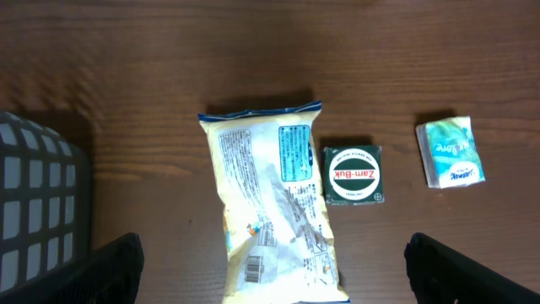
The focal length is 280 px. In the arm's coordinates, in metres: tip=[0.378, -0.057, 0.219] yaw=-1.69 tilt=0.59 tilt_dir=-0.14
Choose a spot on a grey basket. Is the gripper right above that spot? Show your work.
Grey basket: pixel (44, 164)
Going straight down, the gripper lands at: (267, 210)
Gap right in the picture ≈ -0.192 m
Gap up in the picture ≈ 0.040 m
Picture right, in the arm's axes = (cos(yaw), sin(yaw)) = (cos(-1.69), sin(-1.69)) = (-0.119, -0.993)
Picture up, in the arm's axes = (-sin(yaw), cos(yaw)) = (0.993, -0.119)
Move = gap right * picture right + gap up * picture up = -0.192 * (-0.119, -0.993) + 0.040 * (0.993, -0.119) = (0.063, 0.186) m
New position = tip + move = (0.378, -0.057) + (0.063, 0.186) = (0.441, 0.129) m
Length of the move = sqrt(0.063^2 + 0.186^2) = 0.196 m
Lined up (within 0.02 m)? 0.196 >= 0.02, so no
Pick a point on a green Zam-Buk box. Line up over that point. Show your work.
Green Zam-Buk box: pixel (353, 174)
Going straight down, the gripper lands at: (267, 210)
Gap right in the picture ≈ 0.092 m
Gap up in the picture ≈ 0.038 m
Picture right, in the arm's axes = (cos(yaw), sin(yaw)) = (cos(-1.69), sin(-1.69)) = (-0.119, -0.993)
Picture up, in the arm's axes = (-sin(yaw), cos(yaw)) = (0.993, -0.119)
Move = gap right * picture right + gap up * picture up = 0.092 * (-0.119, -0.993) + 0.038 * (0.993, -0.119) = (0.027, -0.096) m
New position = tip + move = (0.378, -0.057) + (0.027, -0.096) = (0.405, -0.153) m
Length of the move = sqrt(0.027^2 + (-0.096)^2) = 0.100 m
Lined up already (within 0.02 m)? 0.100 >= 0.02, so no
